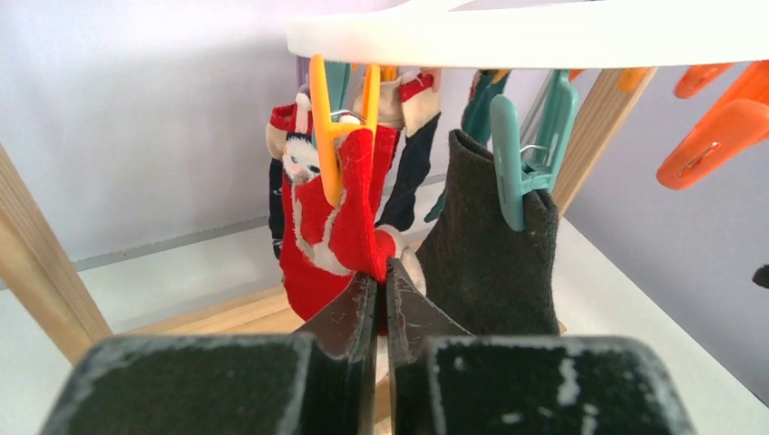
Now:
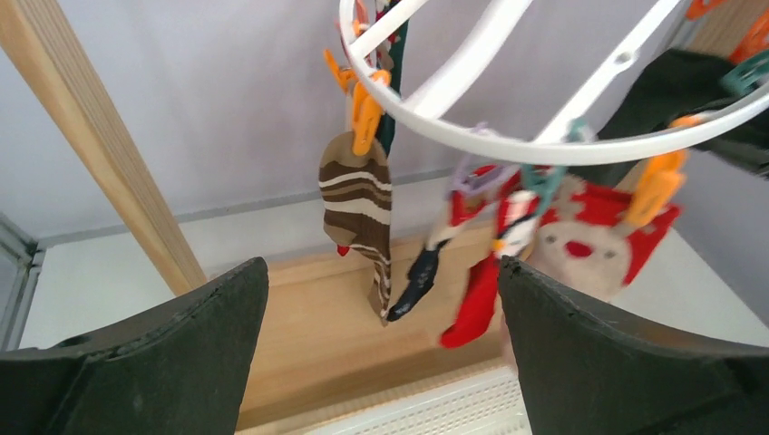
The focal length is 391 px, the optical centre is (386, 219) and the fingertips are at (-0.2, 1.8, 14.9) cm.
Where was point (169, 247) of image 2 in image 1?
[72, 309]
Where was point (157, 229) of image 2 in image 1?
[58, 289]
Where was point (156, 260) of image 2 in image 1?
[54, 329]
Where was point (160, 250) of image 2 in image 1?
[61, 314]
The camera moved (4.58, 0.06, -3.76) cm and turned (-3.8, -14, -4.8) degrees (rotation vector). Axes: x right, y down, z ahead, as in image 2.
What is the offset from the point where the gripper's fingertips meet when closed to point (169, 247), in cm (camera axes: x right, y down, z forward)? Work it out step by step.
Same point in image 1: (72, 309)
Lens distortion: small
Corrected for the turn = (72, 309) rotated by (3.8, 14, 4.8) degrees = (204, 252)
Parallax in x = 204 − 169 = 35 px
Pixels from centre = 204 − 386 = -182 px
Depth = (focal length × move right − pixels from centre × move ahead) ÷ parallax = (391 × 4.58 − (-182) × (-3.76)) ÷ 35 = (1790.78 − 684.32) ÷ 35 = 1106.46 ÷ 35 = 31.6 cm
Right of the camera ≈ -17.7 cm
Down from the camera ≈ 2.4 cm
From the fingertips = (right, down, depth) − fingertips = (-17.7, 2.4, 31.6) − (-0.2, 1.8, 14.9) = (-17.5, 0.6, 16.7) cm
Between the fingers? no
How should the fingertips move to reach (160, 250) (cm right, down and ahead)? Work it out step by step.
Same point in image 1: (61, 314)
Lens distortion: small
Corrected for the turn = (61, 314) rotated by (3.8, 14, 4.8) degrees = (195, 256)
Parallax in x = 195 − 160 = 35 px
Pixels from centre = 195 − 386 = -191 px
Depth = (focal length × move right − pixels from centre × move ahead) ÷ parallax = (391 × 4.58 − (-191) × (-3.76)) ÷ 35 = (1790.78 − 718.16) ÷ 35 = 1072.62 ÷ 35 = 30.6 cm
Right of the camera = (x − centre x) × depth ÷ focal length = (160 − 386) × 30.6 ÷ 391 = -17.7 cm
Down from the camera = (y − centre y) × depth ÷ focal length = (250 − 219) × 30.6 ÷ 391 = 2.4 cm
From the fingertips = (right, down, depth) − fingertips = (-17.7, 2.4, 30.6) − (-0.2, 1.8, 14.9) = (-17.5, 0.6, 15.7) cm
Between the fingers? no
